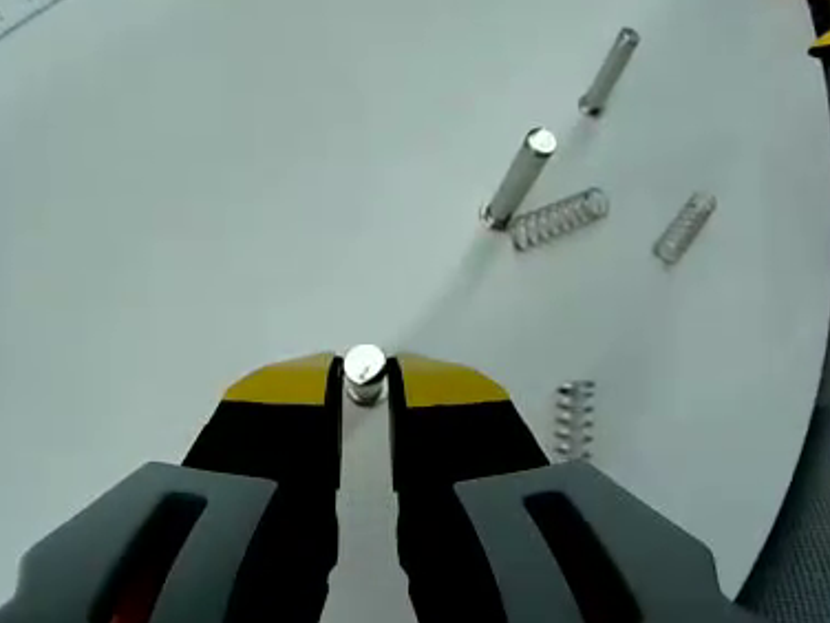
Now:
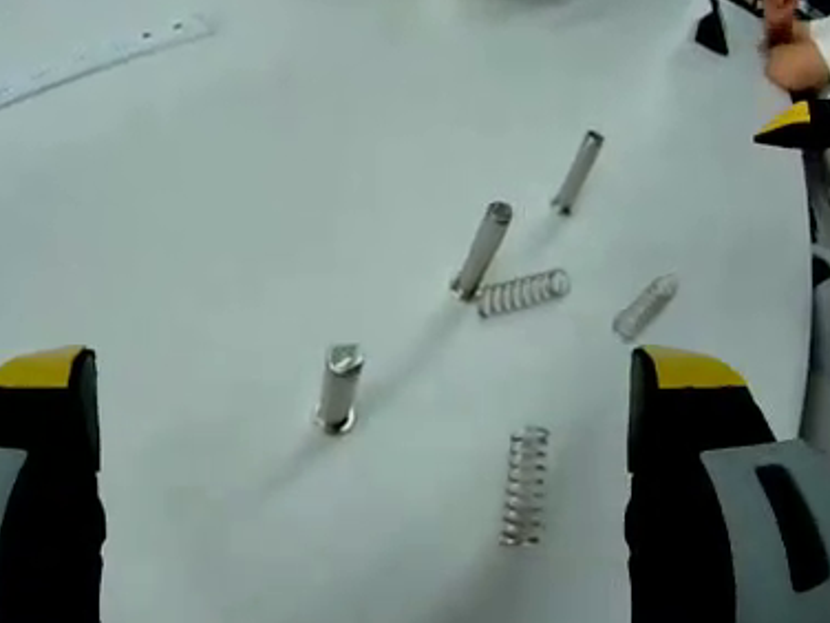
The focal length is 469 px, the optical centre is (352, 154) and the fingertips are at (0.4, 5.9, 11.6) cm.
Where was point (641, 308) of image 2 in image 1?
[680, 228]
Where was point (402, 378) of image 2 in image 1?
[442, 324]
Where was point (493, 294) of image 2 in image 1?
[528, 224]
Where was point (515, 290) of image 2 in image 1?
[551, 216]
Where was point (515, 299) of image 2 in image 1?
[552, 226]
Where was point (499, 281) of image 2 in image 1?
[534, 208]
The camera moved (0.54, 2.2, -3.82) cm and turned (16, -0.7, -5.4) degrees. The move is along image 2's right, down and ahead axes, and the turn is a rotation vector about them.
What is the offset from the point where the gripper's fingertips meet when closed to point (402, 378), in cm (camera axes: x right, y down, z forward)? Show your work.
Same point in image 1: (442, 324)
Lens distortion: noticeable, but triangulation still works here
With the camera's turn undone = (442, 324) rotated by (-16, 0.7, 5.4) degrees = (437, 504)
Parallax in y = 504 - 378 = 126 px
Pixels from centre = 504 - 154 = 350 px
Depth = (focal length · move down - pixels from centre · move ahead) / parallax = (469 · 2.2 - 350 · (-3.82)) / 126 = (1031.8 - (-1337)) / 126 = 2368.8 / 126 = 18.8 cm
Right of the camera ≈ 2.2 cm
Down from the camera ≈ 9.9 cm
Offset = (right, down, depth) - fingertips = (2.2, 9.9, 18.8) - (0.4, 5.9, 11.6) = (1.8, 4.0, 7.2) cm
Is that point where the fingertips would close? no
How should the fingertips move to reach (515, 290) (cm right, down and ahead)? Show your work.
Same point in image 1: (551, 216)
Lens distortion: small
With the camera's turn undone = (551, 216) rotated by (-16, 0.7, 5.4) degrees = (562, 380)
Parallax in y = 380 - 290 = 90 px
Pixels from centre = 380 - 154 = 226 px
Depth = (focal length · move down - pixels from centre · move ahead) / parallax = (469 · 2.2 - 226 · (-3.82)) / 90 = (1031.8 - (-863.32)) / 90 = 1895.12 / 90 = 21.1 cm
Right of the camera ≈ 7.9 cm
Down from the camera ≈ 6.6 cm
Offset = (right, down, depth) - fingertips = (7.9, 6.6, 21.1) - (0.4, 5.9, 11.6) = (7.5, 0.7, 9.5) cm
Is that point where the fingertips would close? no
